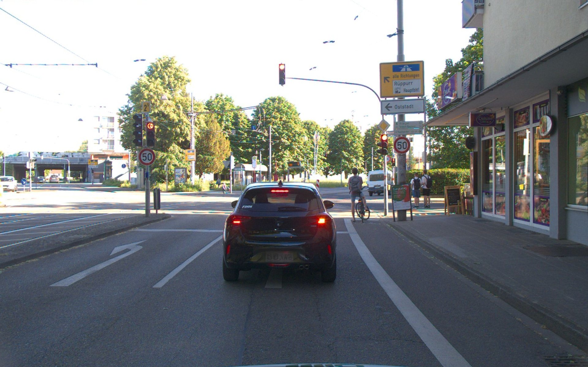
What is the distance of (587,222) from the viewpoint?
387 inches

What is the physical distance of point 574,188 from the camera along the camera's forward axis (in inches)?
419

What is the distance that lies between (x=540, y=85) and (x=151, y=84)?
168 ft

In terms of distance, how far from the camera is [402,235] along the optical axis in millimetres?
13594

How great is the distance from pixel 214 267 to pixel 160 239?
4.22 m

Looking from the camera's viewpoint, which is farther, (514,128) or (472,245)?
(514,128)

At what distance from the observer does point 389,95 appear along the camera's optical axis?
57.6ft

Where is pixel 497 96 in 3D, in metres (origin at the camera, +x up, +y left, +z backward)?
(1.94, -4.79, -11.92)

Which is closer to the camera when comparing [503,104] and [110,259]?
[110,259]

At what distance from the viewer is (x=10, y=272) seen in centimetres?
779

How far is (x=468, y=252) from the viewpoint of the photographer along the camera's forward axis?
9345 mm

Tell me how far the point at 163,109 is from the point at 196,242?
48.9 metres

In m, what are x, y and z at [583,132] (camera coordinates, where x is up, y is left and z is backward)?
(0.98, -6.12, -10.62)

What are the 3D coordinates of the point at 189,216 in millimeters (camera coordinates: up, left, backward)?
(-1339, 4294, -19464)

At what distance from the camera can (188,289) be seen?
6.82 m

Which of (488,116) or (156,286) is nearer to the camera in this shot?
(156,286)

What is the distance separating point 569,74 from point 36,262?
10.5 meters

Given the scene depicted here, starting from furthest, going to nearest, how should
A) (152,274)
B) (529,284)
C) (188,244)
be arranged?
(188,244)
(152,274)
(529,284)

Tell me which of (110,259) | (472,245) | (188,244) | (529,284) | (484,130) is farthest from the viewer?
(484,130)

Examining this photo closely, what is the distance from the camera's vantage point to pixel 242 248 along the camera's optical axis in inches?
275

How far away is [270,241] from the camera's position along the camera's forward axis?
6886 millimetres

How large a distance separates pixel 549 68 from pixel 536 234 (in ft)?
13.6

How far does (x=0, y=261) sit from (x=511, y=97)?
11421 millimetres
